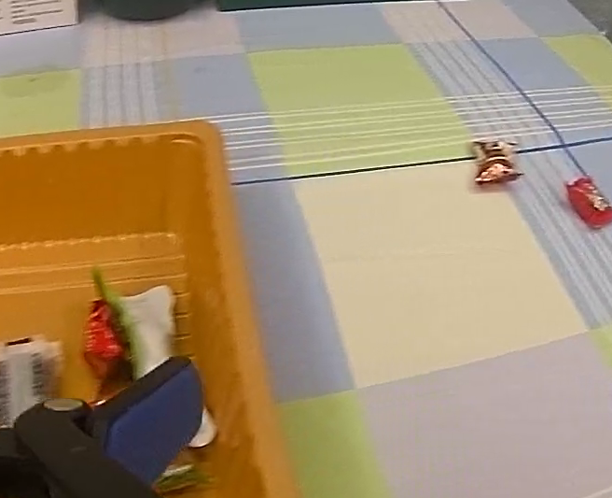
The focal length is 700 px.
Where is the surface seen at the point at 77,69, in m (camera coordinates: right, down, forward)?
(-0.203, -0.152, 0.575)

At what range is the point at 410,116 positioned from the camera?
543 millimetres

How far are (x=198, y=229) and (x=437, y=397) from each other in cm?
16.1

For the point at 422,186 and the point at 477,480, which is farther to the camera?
the point at 422,186

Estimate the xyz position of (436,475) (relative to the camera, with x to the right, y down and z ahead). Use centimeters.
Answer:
(6.1, 11.2, 32.7)

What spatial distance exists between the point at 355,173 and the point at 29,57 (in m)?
0.329

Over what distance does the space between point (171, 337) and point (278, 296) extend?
0.240 ft

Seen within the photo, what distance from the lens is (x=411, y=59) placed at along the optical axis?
0.609 meters

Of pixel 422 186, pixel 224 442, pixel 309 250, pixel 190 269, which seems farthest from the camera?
pixel 422 186

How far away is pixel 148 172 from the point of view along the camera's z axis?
1.367ft

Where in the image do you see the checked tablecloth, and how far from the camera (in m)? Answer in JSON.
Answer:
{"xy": [431, 279], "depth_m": 0.421}

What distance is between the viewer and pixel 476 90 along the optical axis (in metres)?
0.576

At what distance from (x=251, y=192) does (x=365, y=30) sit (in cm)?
25.9

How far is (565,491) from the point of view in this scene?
0.316 m

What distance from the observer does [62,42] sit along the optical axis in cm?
60.9

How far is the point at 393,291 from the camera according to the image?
0.414 metres

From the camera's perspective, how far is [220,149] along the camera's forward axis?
40.2 centimetres

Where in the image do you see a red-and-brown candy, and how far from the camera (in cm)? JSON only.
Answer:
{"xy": [493, 164], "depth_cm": 48.6}

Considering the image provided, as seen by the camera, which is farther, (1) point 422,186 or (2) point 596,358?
(1) point 422,186

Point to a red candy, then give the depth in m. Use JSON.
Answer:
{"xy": [591, 202], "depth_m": 0.455}
